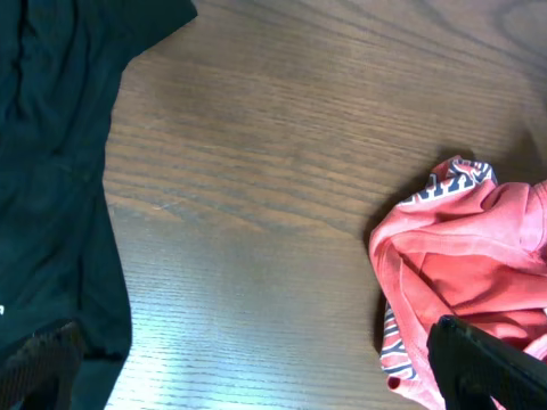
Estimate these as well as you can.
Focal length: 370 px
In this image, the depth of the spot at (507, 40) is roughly 40.0 centimeters.
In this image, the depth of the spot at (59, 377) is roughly 8.3 centimeters.
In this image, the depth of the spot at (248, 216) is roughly 33.7 centimeters.
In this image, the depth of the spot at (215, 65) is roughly 33.2 centimeters.
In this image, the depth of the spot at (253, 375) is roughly 33.7 centimeters.
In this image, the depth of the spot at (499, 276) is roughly 35.0 centimeters.
